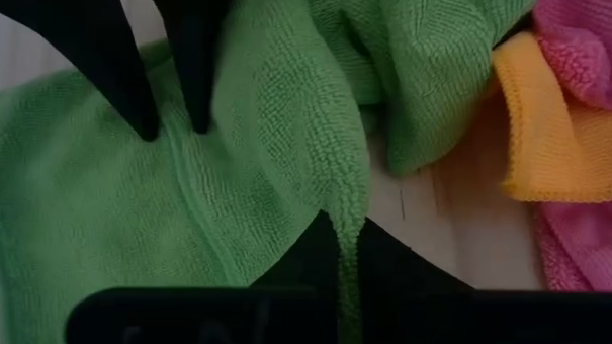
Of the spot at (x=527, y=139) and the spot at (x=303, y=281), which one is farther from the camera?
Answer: spot at (x=527, y=139)
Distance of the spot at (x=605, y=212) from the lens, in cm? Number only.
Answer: 13.5
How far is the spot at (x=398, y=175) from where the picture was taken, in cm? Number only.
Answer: 15.4
